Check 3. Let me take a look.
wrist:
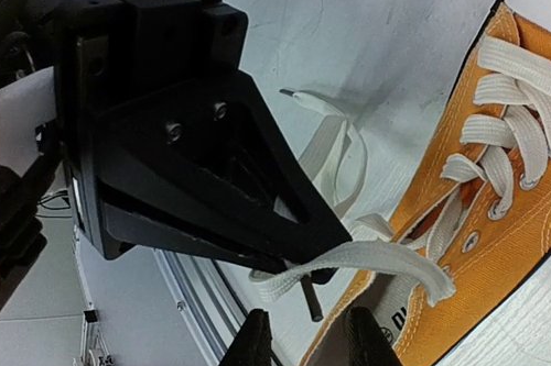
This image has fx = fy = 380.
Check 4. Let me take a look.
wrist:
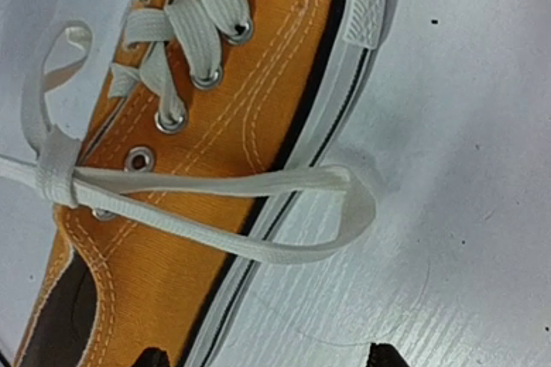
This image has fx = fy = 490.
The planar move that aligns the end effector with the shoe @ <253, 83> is 0.3 inches left and 1.3 inches up.
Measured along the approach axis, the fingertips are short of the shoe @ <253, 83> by 2.8 inches.
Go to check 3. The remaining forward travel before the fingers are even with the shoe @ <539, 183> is 1.7 inches.
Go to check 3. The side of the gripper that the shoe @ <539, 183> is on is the right.
